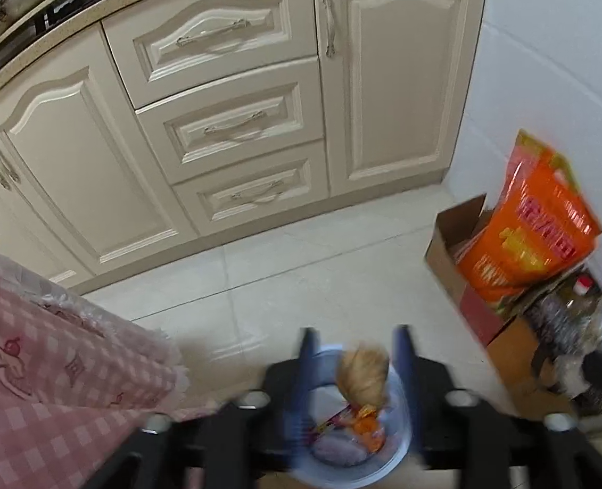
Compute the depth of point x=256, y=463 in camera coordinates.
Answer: ~2.4 in
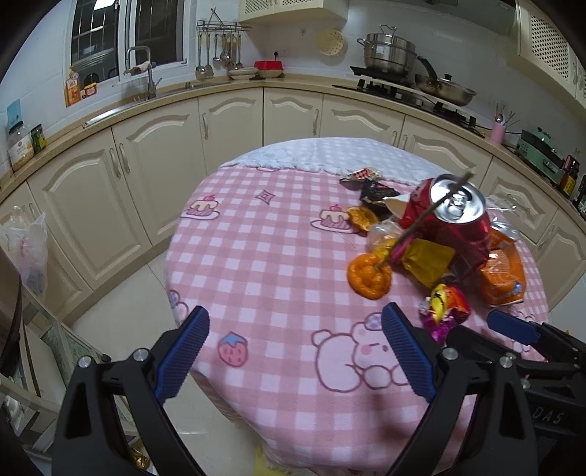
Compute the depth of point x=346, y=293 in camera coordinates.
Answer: ~7.1 in
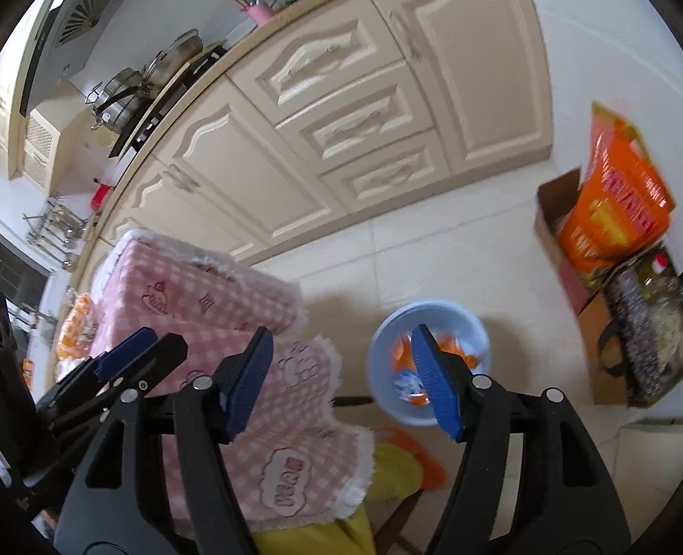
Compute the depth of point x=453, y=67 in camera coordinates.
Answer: ~18.9 in
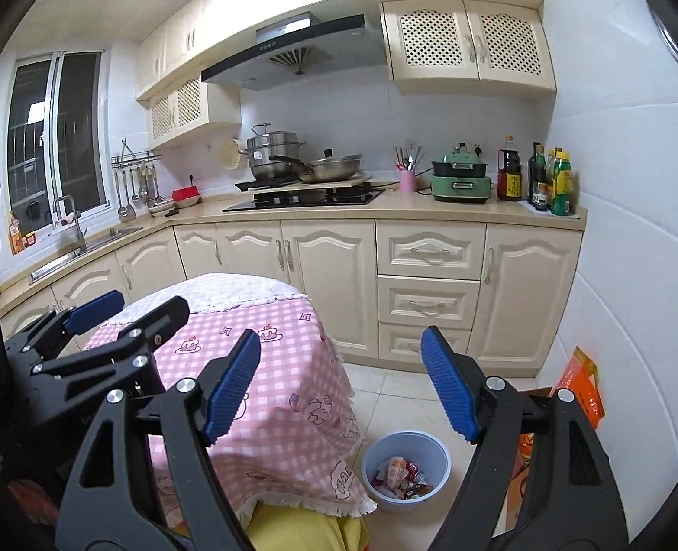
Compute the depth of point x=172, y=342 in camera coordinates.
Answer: ~17.0 in
